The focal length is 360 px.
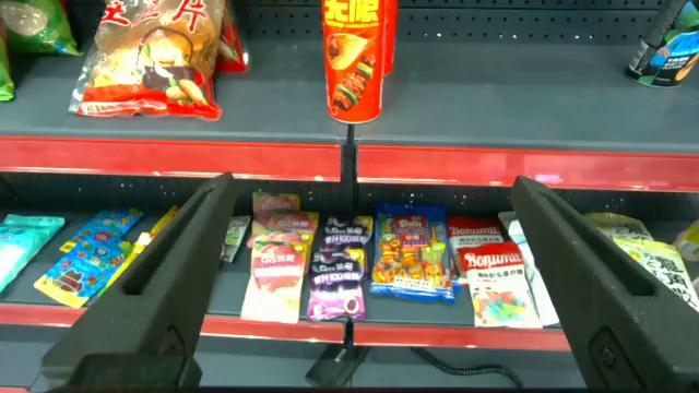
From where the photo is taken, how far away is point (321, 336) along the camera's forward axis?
698 millimetres

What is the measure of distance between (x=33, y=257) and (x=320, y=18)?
0.84 m

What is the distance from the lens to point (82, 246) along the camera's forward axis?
32.67 inches

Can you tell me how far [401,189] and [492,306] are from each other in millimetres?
315

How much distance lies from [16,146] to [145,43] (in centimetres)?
19.3

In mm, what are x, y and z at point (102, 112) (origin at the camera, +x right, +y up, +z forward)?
(-302, 107, 437)

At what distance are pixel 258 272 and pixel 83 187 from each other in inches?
21.48

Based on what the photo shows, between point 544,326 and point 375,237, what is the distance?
1.228 ft

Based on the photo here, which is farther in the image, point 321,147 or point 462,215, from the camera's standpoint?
point 462,215

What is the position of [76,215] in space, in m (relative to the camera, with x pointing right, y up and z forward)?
(-0.693, -0.038, 0.909)

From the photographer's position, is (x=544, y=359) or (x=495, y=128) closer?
(x=495, y=128)

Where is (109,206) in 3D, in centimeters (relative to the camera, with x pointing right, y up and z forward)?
(-62.6, -1.6, 93.4)

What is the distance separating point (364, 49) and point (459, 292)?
54.2cm

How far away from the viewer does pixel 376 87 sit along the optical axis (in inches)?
15.75

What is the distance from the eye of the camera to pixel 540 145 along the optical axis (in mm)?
385

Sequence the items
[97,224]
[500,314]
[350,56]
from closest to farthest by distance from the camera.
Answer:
[350,56] < [500,314] < [97,224]

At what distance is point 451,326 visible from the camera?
2.258ft

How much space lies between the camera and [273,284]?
729mm

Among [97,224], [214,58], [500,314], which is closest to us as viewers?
[214,58]

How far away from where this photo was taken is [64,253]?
0.83m

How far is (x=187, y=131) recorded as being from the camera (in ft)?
1.33

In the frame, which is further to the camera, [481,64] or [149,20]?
[481,64]

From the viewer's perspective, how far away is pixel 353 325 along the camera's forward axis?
2.280 ft
